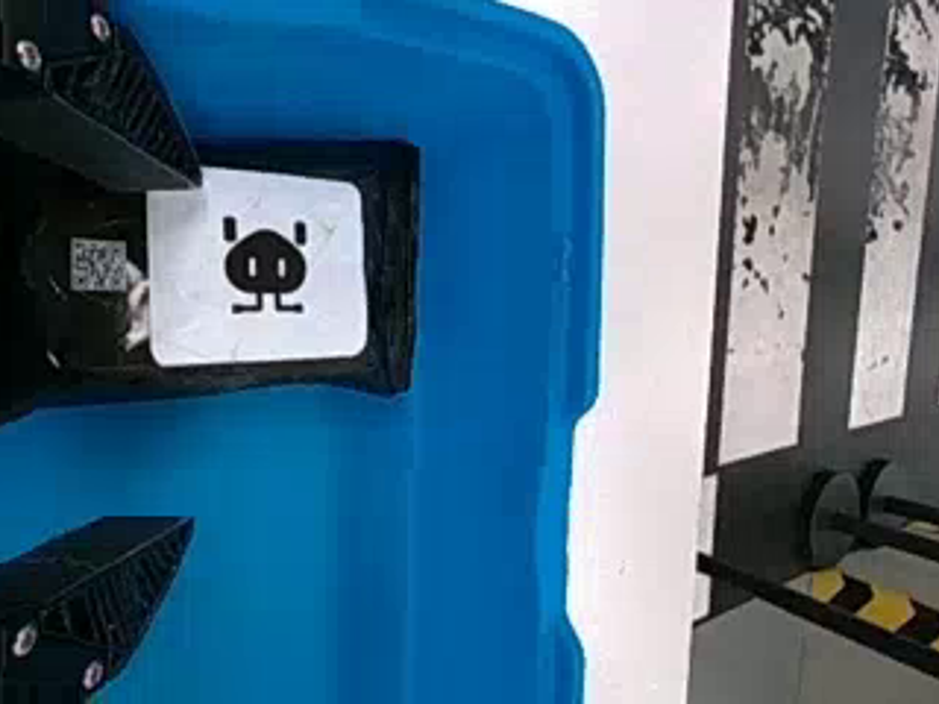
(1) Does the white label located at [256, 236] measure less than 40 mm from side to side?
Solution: No.
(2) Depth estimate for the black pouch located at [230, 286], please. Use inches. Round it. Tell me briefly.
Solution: The estimated depth of the black pouch located at [230, 286] from the camera is 7 in.
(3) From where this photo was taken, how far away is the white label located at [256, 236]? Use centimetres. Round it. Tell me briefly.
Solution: Looking through the camera, the white label located at [256, 236] is about 19 cm away.
